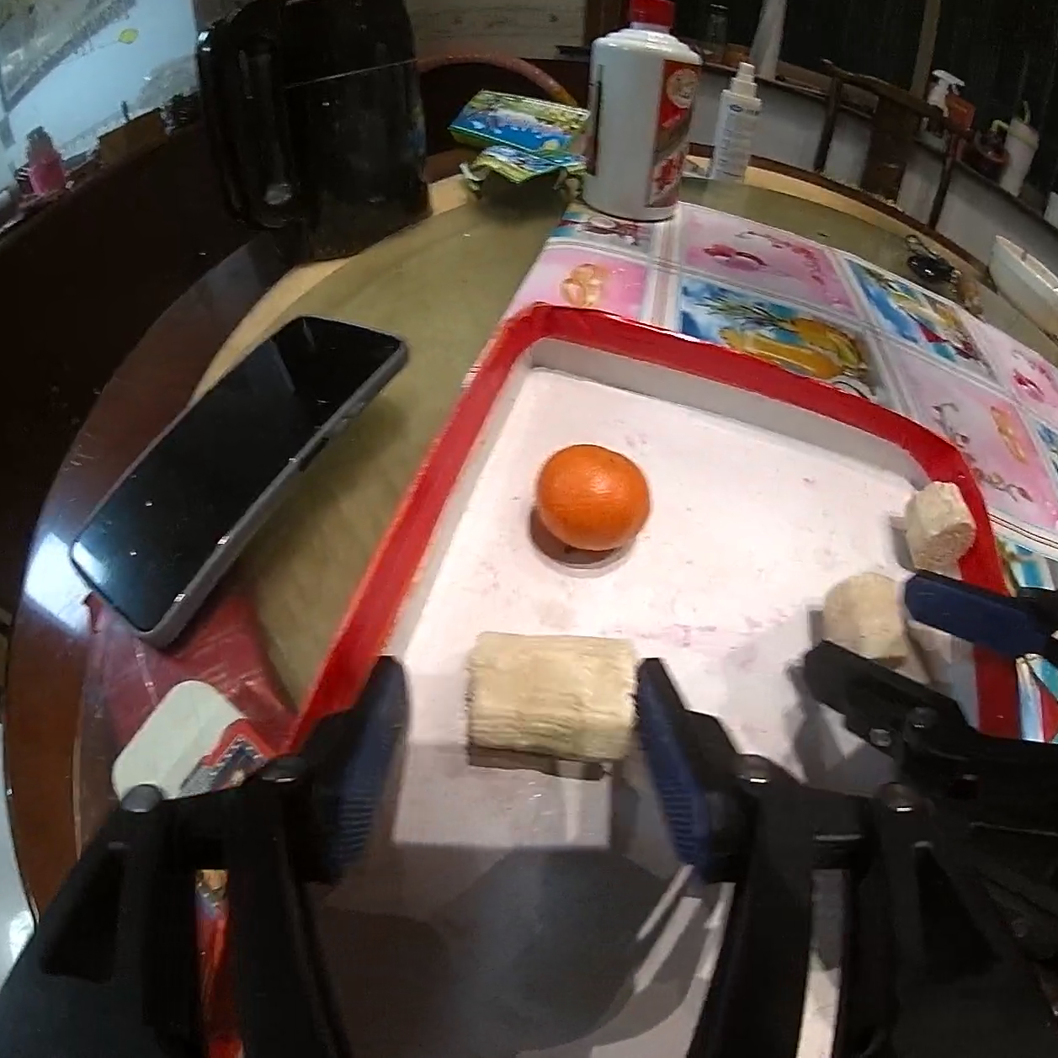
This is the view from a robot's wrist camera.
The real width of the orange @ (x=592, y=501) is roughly 3.2 centimeters.
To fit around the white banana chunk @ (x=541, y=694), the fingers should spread 3.6 centimeters.
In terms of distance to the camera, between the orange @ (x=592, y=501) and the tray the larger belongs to the orange.
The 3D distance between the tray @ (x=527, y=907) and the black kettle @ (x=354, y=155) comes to 45.1 centimeters.
